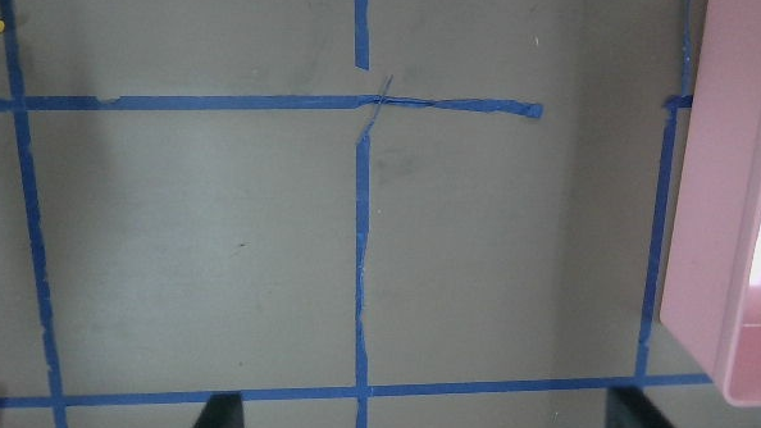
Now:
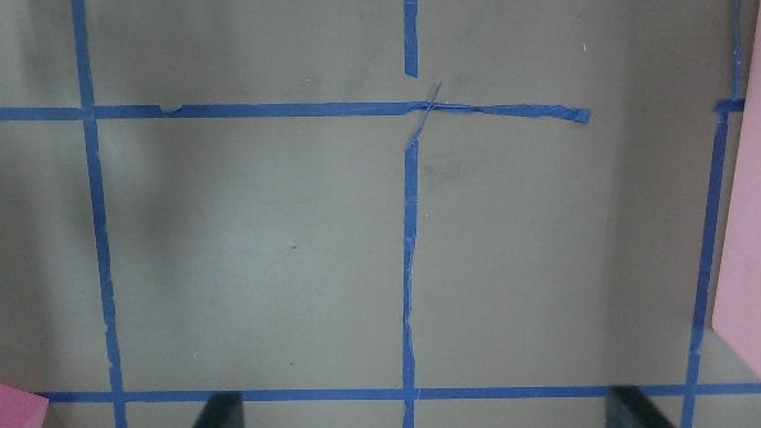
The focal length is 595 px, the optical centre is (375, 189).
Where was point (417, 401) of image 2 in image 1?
[370, 399]
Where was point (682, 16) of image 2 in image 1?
[633, 11]
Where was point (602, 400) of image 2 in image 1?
[555, 393]
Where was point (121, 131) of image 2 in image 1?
[54, 123]
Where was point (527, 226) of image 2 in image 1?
[479, 221]
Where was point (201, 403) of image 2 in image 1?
[146, 405]
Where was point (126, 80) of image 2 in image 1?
[60, 69]
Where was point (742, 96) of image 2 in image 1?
[690, 93]
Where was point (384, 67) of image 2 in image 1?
[334, 59]
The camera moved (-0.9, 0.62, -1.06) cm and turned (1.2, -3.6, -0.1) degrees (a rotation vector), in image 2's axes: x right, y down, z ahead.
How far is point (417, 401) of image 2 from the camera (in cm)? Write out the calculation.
In image 1: (370, 399)
Lens distortion: small
Corrected for the turn = (370, 399) rotated by (-1.2, 3.6, 0.1) degrees = (407, 413)
Shift in y = 413 - 401 = 12 px
Pixels from centre = 413 - 189 = 224 px
Depth = (focal length * move down - pixels from centre * move ahead) / shift = (595 * 0.62 - 224 * (-1.06)) / 12 = (368.9 - (-237.44)) / 12 = 606.34 / 12 = 50.5 cm
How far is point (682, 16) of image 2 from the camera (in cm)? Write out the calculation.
In image 1: (633, 11)
Lens distortion: small
Corrected for the turn = (633, 11) rotated by (-1.2, 3.6, 0.1) degrees = (677, 20)
Shift in x = 677 - 682 = -5 px, too small to triangulate
Estimated depth: about 43.5 cm
